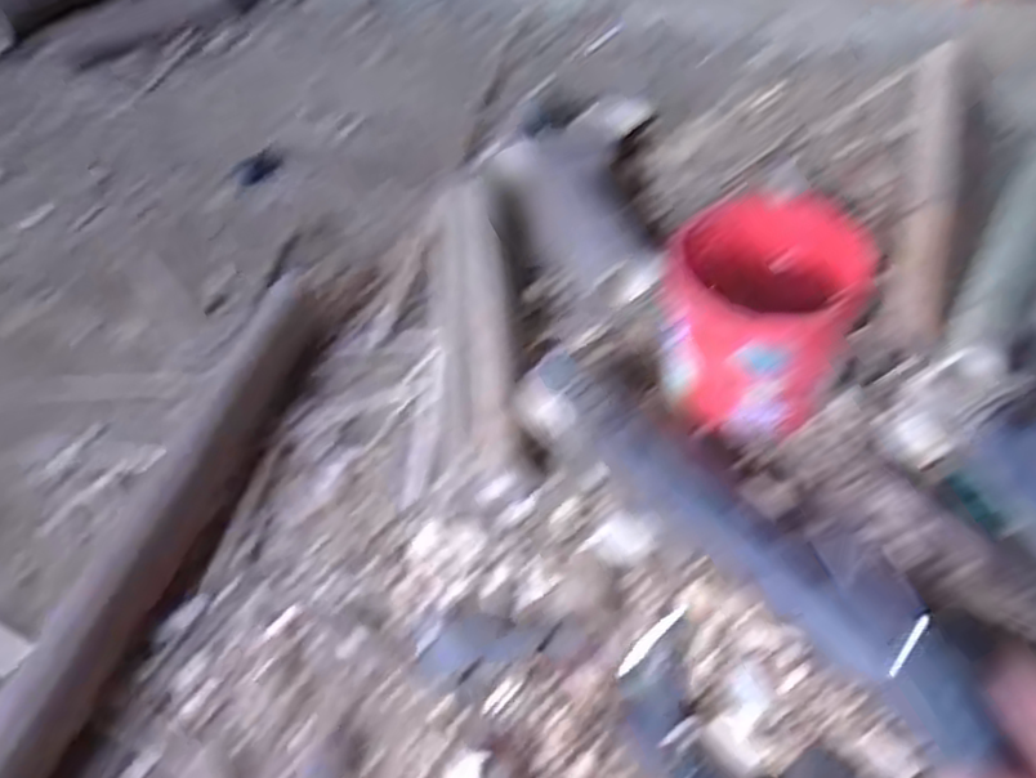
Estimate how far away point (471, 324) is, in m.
0.828
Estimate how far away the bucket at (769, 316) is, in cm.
73.7
